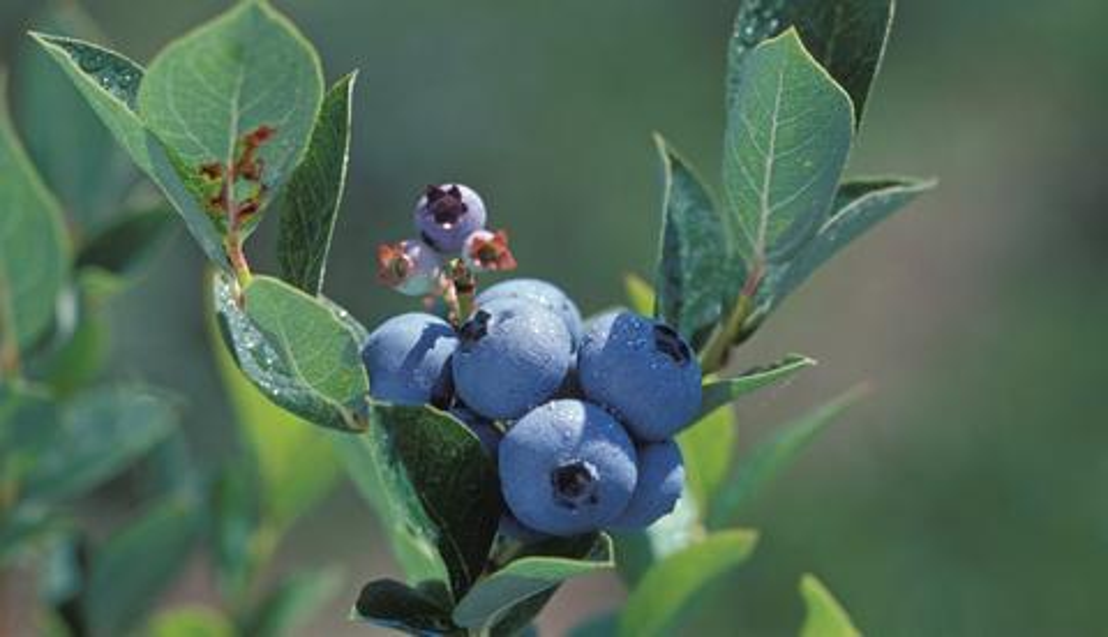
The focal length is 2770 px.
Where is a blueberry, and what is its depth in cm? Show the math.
Location: (566, 467)
Edges: (502, 483), (633, 451)
Apparent span = √((633 - 502)² + (483 - 451)²) = 135 px
Real span ≈ 1.5 cm
Depth = focal length · real span / apparent span = 2770 · 1.5 / 135 = 30.8 cm
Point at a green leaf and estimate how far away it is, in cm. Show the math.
Location: (130, 128)
Edges: (68, 38), (229, 271)
Apparent span = √((229 - 68)² + (271 - 38)²) = 283 px
Real span ≈ 3.2 cm
Depth = focal length · real span / apparent span = 2770 · 3.2 / 283 = 31.3 cm
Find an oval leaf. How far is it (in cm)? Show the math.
Location: (783, 148)
Edges: (772, 261), (795, 33)
Apparent span = √((795 - 772)² + (261 - 33)²) = 229 px
Real span ≈ 2.7 cm
Depth = focal length · real span / apparent span = 2770 · 2.7 / 229 = 32.7 cm
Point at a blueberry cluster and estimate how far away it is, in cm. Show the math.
Location: (548, 395)
Edges: (395, 285), (682, 488)
Apparent span = √((682 - 395)² + (488 - 285)²) = 352 px
Real span ≈ 4.0 cm
Depth = focal length · real span / apparent span = 2770 · 4.0 / 352 = 31.5 cm
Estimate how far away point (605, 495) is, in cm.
30.8
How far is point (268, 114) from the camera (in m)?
0.304
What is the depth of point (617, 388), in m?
0.314
